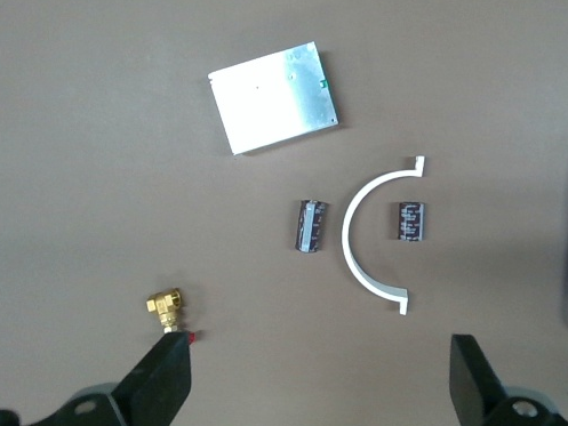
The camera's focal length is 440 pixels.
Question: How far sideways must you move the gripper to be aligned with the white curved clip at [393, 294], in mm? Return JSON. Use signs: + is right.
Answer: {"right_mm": 67}

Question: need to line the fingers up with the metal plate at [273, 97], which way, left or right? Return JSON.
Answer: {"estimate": "left"}

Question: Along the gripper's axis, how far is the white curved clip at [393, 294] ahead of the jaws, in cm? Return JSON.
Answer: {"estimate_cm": 38}

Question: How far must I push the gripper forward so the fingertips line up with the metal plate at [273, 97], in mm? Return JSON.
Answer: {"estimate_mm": 367}

